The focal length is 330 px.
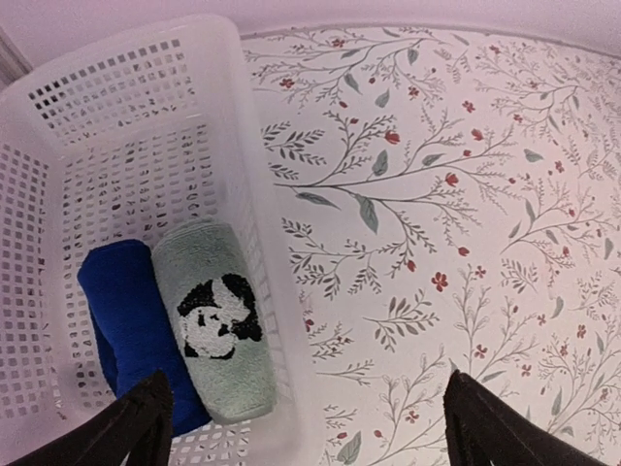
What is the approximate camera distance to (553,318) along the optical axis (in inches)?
10.76

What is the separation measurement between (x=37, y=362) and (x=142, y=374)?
14.6cm

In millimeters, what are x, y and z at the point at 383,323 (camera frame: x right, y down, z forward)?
(65, 82, 269)

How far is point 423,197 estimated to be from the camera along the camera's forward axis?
0.304 metres

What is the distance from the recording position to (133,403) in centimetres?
7.1

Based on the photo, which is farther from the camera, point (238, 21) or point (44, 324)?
point (238, 21)

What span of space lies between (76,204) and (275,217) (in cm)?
24.3

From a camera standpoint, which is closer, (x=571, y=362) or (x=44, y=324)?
(x=44, y=324)

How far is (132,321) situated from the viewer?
0.647 ft

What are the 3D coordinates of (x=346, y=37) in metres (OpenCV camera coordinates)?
(0.049, -0.237, 0.363)

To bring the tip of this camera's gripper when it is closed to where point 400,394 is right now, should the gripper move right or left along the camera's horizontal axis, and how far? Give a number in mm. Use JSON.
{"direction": "right", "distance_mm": 79}

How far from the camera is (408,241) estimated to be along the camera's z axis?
291 millimetres

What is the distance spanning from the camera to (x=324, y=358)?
0.851 feet

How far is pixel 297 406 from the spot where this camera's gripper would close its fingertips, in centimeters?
7.6

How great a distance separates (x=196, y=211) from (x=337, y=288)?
0.143 m

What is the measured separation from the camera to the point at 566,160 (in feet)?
1.086

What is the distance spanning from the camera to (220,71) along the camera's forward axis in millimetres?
259

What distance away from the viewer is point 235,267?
0.711 feet

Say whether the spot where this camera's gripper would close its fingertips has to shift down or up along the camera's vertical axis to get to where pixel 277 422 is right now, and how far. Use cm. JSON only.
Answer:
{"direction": "down", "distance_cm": 6.7}

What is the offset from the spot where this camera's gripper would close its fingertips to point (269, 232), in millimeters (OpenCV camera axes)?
(-22, -49, 88)

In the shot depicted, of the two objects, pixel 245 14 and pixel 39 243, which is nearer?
pixel 39 243

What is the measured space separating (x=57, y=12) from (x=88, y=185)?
8.60 inches

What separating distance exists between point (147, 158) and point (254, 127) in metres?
0.162

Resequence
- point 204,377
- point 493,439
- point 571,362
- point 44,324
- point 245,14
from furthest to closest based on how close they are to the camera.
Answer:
point 245,14, point 571,362, point 44,324, point 204,377, point 493,439

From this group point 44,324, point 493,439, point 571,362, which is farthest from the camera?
point 571,362

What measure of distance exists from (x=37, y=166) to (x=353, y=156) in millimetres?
335

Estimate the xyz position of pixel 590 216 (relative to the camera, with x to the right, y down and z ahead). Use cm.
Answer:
(35.5, -1.5, 31.1)
